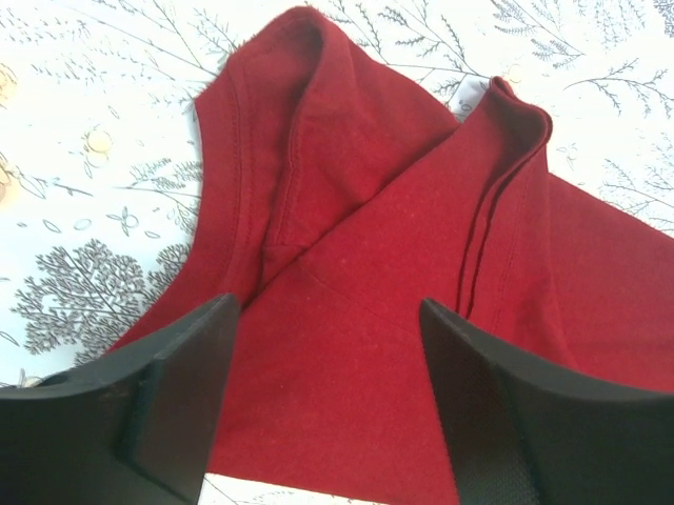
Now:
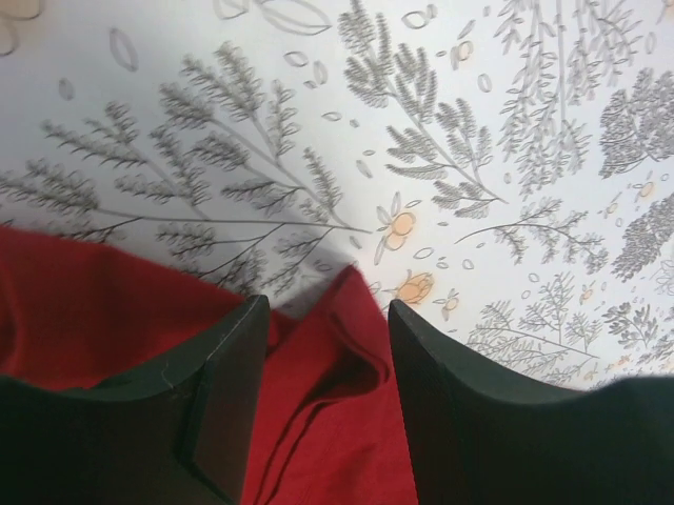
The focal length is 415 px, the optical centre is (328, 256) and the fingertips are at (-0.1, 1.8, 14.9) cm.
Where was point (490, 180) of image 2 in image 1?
[572, 38]
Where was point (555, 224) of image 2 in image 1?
[641, 80]
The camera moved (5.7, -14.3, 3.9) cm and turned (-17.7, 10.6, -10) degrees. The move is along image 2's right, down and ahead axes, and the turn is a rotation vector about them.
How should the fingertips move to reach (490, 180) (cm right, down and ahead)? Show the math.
In image 1: (572, 38)
Lens distortion: small
Without the rotation = (572, 38) rotated by (17.7, -10.6, 10) degrees = (566, -76)
Shift in y = -76 − 180 = -256 px
Pixels from centre = -76 − 256 = -332 px
Depth = (focal length × move down − pixels from centre × move ahead) / shift = (415 × (-14.3) − (-332) × 3.9) / (-256) = (-5934.5 − (-1294.8)) / (-256) = -4639.7 / (-256) = 18.1 cm
Right of the camera = (x − centre x) × depth / focal length = (490 − 328) × 18.1 / 415 = 7.1 cm
Down from the camera = (y − centre y) × depth / focal length = (180 − 256) × 18.1 / 415 = -3.3 cm
Offset = (right, down, depth) − fingertips = (7.1, -3.3, 18.1) − (-0.1, 1.8, 14.9) = (7.2, -5.1, 3.2) cm
Between the fingers? no
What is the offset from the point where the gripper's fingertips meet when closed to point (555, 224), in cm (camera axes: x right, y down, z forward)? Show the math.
In image 1: (641, 80)
Lens distortion: small
Without the rotation = (641, 80) rotated by (17.7, -10.6, 10) degrees = (610, -4)
Shift in y = -4 − 224 = -228 px
Pixels from centre = -4 − 256 = -260 px
Depth = (focal length × move down − pixels from centre × move ahead) / shift = (415 × (-14.3) − (-260) × 3.9) / (-228) = (-5934.5 − (-1014)) / (-228) = -4920.5 / (-228) = 21.6 cm
Right of the camera = (x − centre x) × depth / focal length = (555 − 328) × 21.6 / 415 = 11.8 cm
Down from the camera = (y − centre y) × depth / focal length = (224 − 256) × 21.6 / 415 = -1.7 cm
Offset = (right, down, depth) − fingertips = (11.8, -1.7, 21.6) − (-0.1, 1.8, 14.9) = (11.9, -3.5, 6.7) cm
Between the fingers? no
